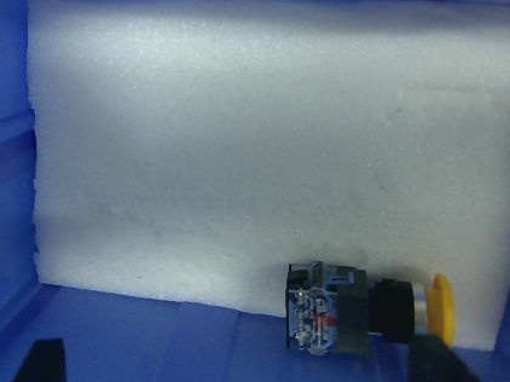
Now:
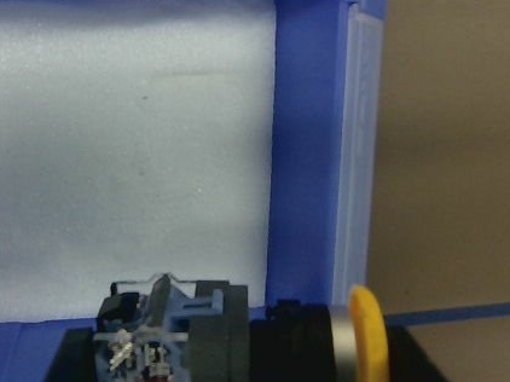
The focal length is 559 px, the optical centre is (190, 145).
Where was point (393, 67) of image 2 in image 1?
out of view
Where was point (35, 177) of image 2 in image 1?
[274, 175]
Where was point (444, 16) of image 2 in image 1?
out of view
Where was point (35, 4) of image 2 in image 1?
[301, 6]
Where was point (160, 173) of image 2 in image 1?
[401, 190]
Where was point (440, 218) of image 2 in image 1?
out of view
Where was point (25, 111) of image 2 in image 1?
[275, 111]
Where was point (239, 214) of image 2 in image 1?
[483, 247]
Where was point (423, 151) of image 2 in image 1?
out of view
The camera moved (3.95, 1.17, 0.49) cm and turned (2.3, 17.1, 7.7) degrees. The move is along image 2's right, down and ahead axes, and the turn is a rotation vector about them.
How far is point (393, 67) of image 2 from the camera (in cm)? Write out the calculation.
In image 1: out of view, so can't triangulate
Estimated depth ≈ 34.5 cm
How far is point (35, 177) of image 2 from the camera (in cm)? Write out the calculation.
In image 1: (274, 175)
Lens distortion: small
Without the rotation = (274, 175) rotated by (-2.3, -17.1, -7.7) degrees = (111, 197)
Parallax in x = 111 - 35 = 76 px
Pixels from centre = 111 - 190 = -79 px
Depth = (focal length × move right - pixels from centre × move ahead) / parallax = (559 × 3.95 - (-79) × 0.49) / 76 = (2208.05 - (-38.71)) / 76 = 2246.76 / 76 = 29.6 cm
